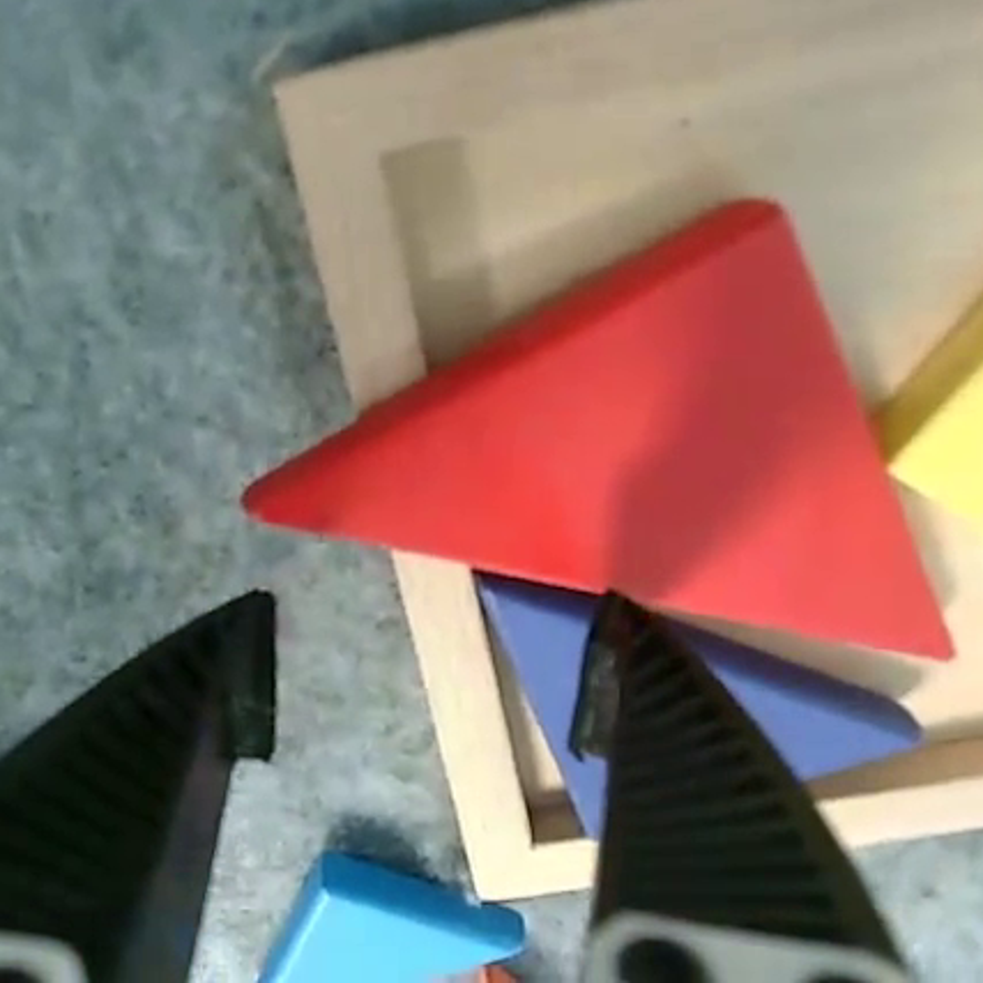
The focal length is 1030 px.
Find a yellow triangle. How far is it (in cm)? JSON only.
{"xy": [970, 429], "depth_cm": 12.2}
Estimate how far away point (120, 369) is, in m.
0.133
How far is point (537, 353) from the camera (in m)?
0.114
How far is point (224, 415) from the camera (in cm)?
13.5
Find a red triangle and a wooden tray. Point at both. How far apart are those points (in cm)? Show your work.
Red triangle: at (657, 440), depth ≈ 11.9 cm
Wooden tray: at (866, 84), depth ≈ 11.4 cm
Offset in the image plane ≈ 4.5 cm
Depth offset = 11.9 - 11.4 = 0.5 cm
Distance = √(offset in the image plane² + depth offset²) = √(4.5² + 0.5²) = 4.5 cm
